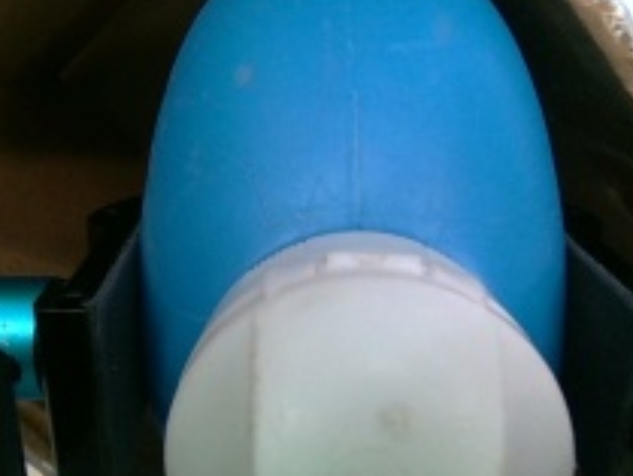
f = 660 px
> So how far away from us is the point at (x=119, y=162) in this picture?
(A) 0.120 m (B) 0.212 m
(B) 0.212 m
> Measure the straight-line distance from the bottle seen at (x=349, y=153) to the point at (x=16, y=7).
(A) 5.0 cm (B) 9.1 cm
(B) 9.1 cm
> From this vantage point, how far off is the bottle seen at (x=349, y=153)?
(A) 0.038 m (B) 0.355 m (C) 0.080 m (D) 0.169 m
(C) 0.080 m
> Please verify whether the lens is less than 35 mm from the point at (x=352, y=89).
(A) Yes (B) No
(B) No
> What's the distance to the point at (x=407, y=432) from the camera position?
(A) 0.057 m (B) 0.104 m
(A) 0.057 m
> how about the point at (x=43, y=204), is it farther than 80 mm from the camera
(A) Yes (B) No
(A) Yes
